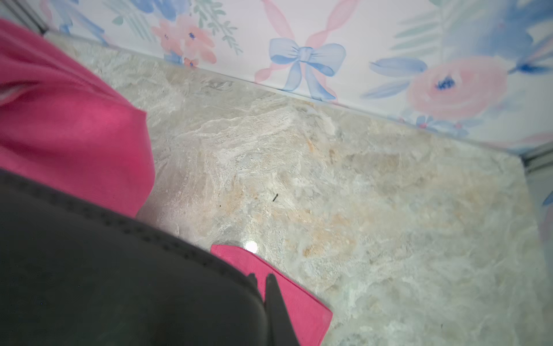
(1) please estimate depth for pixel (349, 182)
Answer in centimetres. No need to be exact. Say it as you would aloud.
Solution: thirty-seven centimetres
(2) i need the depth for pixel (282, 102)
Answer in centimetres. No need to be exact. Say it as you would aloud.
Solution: forty-four centimetres
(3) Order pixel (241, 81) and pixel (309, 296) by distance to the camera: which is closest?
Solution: pixel (309, 296)
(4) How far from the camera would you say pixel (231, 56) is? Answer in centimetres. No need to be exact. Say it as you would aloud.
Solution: forty-three centimetres
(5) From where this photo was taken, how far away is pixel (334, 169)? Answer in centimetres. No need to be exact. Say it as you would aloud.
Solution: thirty-eight centimetres
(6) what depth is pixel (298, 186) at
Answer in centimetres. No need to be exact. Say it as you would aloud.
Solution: thirty-six centimetres
